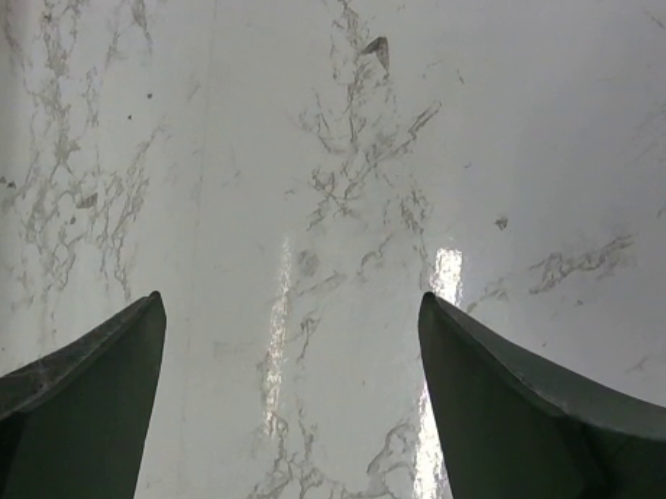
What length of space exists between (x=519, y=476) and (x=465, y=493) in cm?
3.2

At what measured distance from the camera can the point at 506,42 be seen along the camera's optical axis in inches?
9.05

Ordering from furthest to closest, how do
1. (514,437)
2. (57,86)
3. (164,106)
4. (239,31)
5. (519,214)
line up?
(57,86), (164,106), (239,31), (519,214), (514,437)

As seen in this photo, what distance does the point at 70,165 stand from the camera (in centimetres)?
39.8

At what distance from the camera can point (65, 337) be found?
1.316 ft

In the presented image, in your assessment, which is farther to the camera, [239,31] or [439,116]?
[239,31]

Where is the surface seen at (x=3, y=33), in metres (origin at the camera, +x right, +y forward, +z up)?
(-0.279, 0.455, 0.183)

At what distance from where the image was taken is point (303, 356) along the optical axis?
0.28 metres

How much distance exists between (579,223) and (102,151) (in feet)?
1.00

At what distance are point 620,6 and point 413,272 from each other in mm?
128

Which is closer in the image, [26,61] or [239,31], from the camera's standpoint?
[239,31]

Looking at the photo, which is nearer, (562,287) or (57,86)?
(562,287)

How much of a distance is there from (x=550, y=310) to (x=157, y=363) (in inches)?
5.92

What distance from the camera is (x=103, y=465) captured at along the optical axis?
10.3 centimetres

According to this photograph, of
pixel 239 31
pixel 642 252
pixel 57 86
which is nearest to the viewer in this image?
pixel 642 252

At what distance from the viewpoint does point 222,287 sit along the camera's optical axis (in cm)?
31.5

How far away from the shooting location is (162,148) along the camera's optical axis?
34.2 centimetres

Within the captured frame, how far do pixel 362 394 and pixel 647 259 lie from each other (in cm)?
13.1

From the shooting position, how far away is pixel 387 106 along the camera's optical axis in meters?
0.26

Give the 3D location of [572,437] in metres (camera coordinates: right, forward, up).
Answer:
(0.029, 0.071, -0.023)

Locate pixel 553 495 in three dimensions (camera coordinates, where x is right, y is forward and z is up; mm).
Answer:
(29, 76, -32)

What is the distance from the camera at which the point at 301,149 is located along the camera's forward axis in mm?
285

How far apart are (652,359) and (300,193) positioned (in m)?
0.17
